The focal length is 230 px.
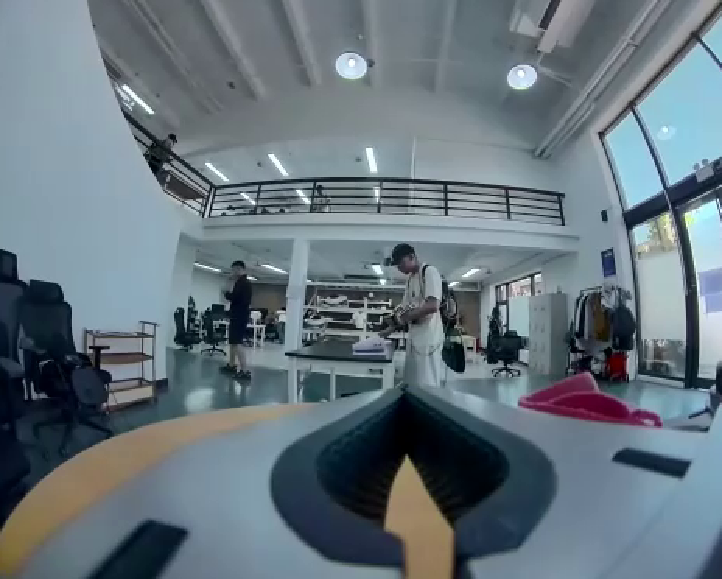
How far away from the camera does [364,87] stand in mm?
3839

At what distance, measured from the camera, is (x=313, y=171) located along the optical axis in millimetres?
6104

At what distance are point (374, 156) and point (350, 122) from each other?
53.59 inches

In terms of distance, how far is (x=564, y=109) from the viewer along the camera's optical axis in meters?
2.74

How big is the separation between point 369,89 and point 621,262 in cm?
563.1

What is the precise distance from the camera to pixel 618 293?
2.29 m

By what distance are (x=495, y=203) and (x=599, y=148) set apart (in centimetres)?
234.9

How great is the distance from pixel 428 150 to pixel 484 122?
1314 mm

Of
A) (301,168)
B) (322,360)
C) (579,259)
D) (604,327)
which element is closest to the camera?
(322,360)

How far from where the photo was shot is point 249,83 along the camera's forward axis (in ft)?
11.33

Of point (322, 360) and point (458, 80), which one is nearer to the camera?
point (322, 360)

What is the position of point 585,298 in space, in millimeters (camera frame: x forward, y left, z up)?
(2866, -3697, -218)

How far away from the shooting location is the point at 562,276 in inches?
150.94

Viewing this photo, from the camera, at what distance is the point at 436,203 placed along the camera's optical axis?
12.976 ft

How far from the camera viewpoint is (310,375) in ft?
13.55

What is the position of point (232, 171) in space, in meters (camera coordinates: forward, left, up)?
(6.086, 3.803, 3.281)

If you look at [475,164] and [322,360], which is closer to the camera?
[322,360]

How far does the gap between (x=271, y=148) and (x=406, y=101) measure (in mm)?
3381

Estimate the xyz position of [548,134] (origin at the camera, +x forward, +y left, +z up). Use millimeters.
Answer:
(3160, -3604, 3068)

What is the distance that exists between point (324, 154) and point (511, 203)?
14.714 feet

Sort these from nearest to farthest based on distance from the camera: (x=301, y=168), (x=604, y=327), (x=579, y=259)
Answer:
(x=604, y=327) < (x=579, y=259) < (x=301, y=168)

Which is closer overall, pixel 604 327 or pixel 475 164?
pixel 604 327

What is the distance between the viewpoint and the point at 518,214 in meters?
3.65
